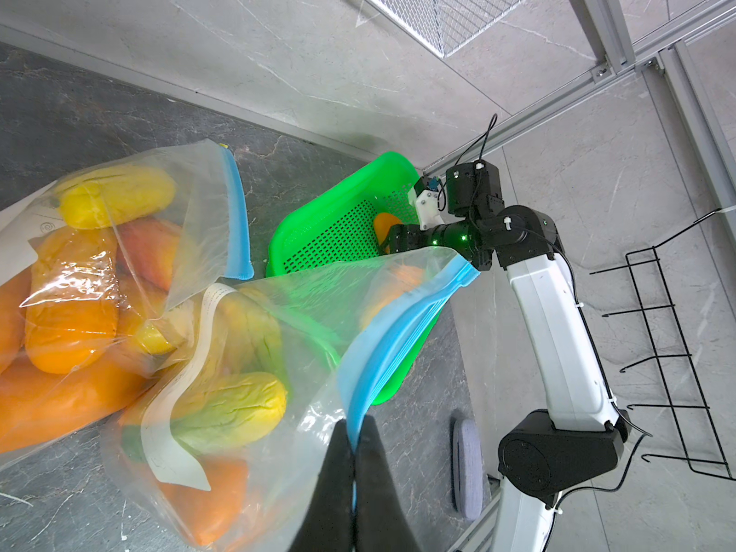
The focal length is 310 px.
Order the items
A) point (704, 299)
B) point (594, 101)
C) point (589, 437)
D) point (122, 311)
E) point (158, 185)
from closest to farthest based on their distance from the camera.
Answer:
point (122, 311), point (158, 185), point (589, 437), point (704, 299), point (594, 101)

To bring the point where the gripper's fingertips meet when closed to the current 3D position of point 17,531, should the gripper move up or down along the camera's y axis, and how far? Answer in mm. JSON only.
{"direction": "down", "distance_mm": 147}

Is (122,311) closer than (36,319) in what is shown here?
No

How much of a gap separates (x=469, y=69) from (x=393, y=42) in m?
0.159

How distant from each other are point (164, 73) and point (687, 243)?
2.759 feet

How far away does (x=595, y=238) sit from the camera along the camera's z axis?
0.620m

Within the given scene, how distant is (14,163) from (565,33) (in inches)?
28.85

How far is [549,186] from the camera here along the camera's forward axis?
67.2cm

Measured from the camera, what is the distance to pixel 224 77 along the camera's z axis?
428 mm

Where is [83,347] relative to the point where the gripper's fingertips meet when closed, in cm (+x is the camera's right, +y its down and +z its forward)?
(-20.1, 0.1, 11.7)

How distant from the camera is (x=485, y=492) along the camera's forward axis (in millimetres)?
681

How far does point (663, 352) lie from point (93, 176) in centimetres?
81.3

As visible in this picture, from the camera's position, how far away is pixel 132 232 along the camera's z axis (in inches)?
9.56

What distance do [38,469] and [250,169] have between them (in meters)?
0.381

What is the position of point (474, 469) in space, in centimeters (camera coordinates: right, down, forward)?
(20.8, 35.4, 63.0)

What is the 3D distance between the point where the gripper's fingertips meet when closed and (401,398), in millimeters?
507

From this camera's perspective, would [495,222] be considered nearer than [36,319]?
No

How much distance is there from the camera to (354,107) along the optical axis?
54.5 cm

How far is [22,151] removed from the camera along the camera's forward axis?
0.942ft

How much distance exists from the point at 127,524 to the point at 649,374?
77.6 cm

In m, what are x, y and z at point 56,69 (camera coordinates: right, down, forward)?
(-0.346, -0.214, 0.318)

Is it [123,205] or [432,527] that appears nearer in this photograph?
[123,205]

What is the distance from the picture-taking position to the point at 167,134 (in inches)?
15.13

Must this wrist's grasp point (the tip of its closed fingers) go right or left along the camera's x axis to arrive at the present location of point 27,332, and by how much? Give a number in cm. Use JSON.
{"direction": "left", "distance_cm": 22.4}

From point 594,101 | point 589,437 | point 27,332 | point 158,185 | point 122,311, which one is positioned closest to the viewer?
point 27,332

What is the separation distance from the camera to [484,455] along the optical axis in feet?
2.587

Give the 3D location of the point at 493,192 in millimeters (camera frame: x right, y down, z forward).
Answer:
(170, -108, 426)
